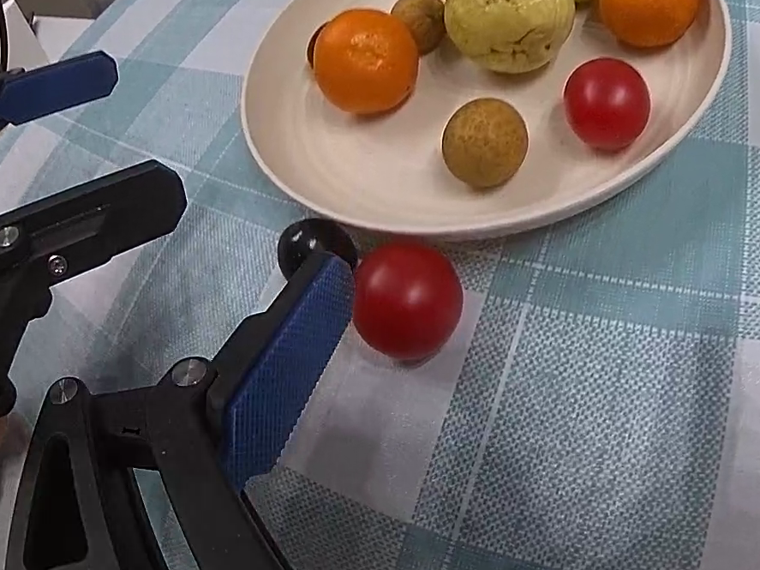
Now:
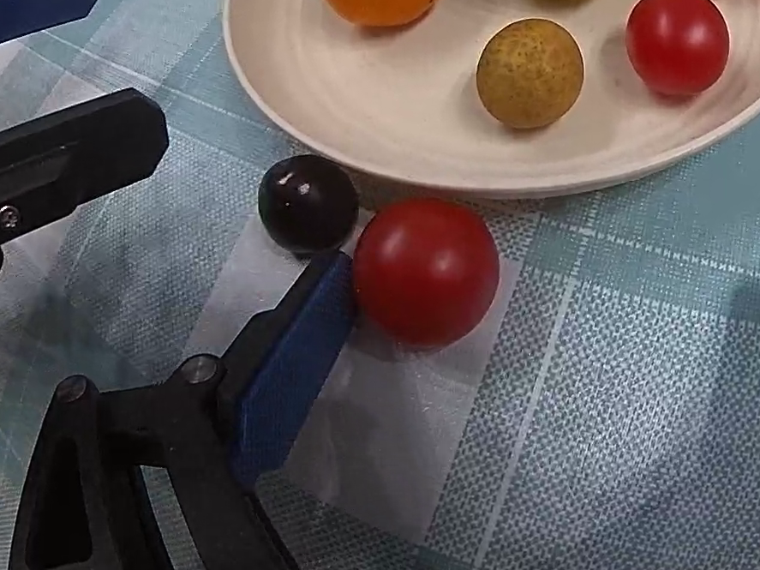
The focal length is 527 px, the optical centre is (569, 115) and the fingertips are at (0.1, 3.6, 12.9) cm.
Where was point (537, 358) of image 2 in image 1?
[499, 367]
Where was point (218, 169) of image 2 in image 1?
[245, 235]
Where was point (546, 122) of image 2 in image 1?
[499, 180]
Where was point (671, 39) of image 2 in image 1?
[597, 102]
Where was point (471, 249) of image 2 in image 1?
[441, 281]
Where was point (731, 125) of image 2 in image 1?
[642, 166]
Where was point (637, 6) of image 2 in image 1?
[570, 77]
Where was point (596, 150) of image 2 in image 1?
[543, 198]
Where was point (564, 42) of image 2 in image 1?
[506, 114]
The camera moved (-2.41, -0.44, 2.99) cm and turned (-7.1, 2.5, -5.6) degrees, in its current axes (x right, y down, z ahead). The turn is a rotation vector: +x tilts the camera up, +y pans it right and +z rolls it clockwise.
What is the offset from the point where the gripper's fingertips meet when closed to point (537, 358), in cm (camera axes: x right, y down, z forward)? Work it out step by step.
Same point in image 1: (499, 367)
Lens distortion: too large to triangulate
Estimated depth ≈ 11.0 cm
Right of the camera ≈ -0.7 cm
Down from the camera ≈ 5.5 cm
From the fingertips = (right, down, depth) - fingertips = (-0.7, 5.5, 11.0) - (0.1, 3.6, 12.9) = (-0.8, 1.9, -1.9) cm
If I closed now, would that point be between the fingertips? maybe
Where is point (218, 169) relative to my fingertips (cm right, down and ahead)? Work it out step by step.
Same point in image 1: (245, 235)
Lens distortion: too large to triangulate
Estimated depth ≈ 13.5 cm
Right of the camera ≈ -10.8 cm
Down from the camera ≈ 1.6 cm
From the fingertips = (right, down, depth) - fingertips = (-10.8, 1.6, 13.5) - (0.1, 3.6, 12.9) = (-10.9, -2.0, 0.6) cm
If I closed now, would that point be between the fingertips? no
